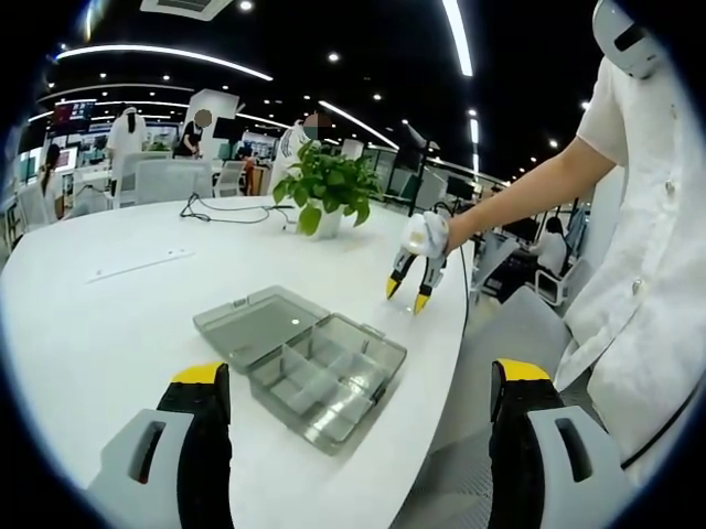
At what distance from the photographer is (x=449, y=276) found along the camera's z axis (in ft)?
2.442

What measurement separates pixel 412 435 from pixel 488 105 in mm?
4421

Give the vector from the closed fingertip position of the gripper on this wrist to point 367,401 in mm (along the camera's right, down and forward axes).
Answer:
(5, 69, 72)

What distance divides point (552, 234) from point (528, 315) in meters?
2.583

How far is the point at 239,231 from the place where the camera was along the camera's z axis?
641 mm

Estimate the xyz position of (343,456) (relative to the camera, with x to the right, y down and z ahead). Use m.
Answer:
(-0.014, 0.186, 0.165)

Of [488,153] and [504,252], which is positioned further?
[488,153]

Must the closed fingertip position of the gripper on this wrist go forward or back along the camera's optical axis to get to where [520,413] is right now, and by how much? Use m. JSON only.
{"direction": "back", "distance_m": 0.060}

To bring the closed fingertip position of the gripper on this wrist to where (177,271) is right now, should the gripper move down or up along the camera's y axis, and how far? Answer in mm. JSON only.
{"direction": "up", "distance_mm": 42}

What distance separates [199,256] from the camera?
43.7cm

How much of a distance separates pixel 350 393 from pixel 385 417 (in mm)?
50

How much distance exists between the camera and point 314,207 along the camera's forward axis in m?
0.680

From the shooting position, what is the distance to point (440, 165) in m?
5.072

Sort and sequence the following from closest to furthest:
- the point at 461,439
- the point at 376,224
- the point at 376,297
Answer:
the point at 461,439 < the point at 376,297 < the point at 376,224

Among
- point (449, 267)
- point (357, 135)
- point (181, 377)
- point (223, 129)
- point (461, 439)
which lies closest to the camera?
point (181, 377)

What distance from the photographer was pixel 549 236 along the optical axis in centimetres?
194.0

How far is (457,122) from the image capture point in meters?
3.762

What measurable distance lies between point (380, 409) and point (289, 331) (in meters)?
0.152

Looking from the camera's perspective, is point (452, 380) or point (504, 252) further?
point (504, 252)

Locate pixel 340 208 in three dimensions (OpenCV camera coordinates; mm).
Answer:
(-59, -180, 753)

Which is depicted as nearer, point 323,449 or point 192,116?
point 323,449

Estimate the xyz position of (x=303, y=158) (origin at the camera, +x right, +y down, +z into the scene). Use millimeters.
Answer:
(-177, -344, 692)

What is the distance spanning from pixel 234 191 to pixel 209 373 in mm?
3110

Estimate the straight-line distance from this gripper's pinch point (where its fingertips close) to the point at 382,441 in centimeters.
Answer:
14.9

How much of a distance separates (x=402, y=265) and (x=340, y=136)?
18.328 feet

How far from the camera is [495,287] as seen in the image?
8.573 feet

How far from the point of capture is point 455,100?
3.085 metres
